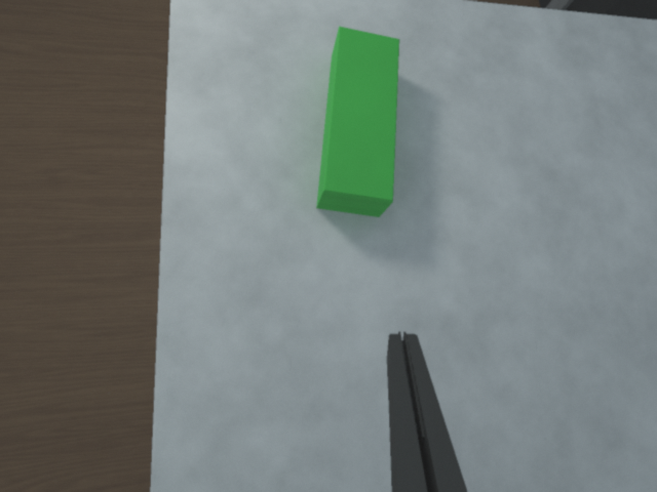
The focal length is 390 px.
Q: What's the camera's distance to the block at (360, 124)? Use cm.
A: 32.2 cm from the camera.
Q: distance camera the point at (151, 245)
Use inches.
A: I'd say 42.4 in.
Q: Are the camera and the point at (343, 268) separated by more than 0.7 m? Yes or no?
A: no
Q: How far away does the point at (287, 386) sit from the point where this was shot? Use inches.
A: Looks like 11.7 in.
